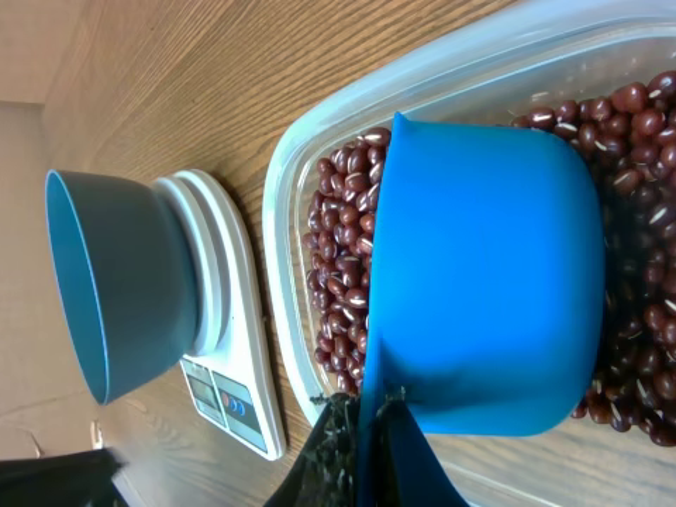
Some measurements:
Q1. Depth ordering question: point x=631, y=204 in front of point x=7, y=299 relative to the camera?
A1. Yes.

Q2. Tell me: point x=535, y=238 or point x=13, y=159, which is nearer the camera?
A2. point x=535, y=238

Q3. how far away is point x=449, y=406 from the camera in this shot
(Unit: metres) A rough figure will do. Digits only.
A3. 0.09

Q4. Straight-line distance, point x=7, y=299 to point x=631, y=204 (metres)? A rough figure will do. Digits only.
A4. 1.14

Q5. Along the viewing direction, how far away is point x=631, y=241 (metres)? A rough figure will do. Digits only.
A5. 0.10

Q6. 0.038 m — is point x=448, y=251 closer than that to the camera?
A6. No.

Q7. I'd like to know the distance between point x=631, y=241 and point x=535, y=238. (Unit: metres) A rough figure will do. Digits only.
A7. 0.03

